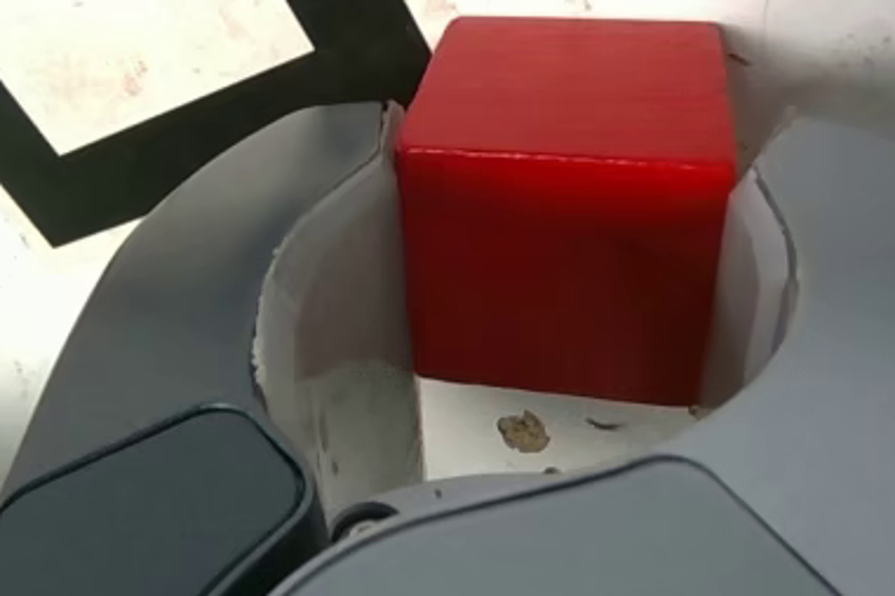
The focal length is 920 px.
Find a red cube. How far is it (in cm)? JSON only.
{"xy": [567, 249], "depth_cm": 11.2}
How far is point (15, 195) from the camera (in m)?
0.189
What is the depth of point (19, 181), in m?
0.185
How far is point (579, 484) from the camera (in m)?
0.062
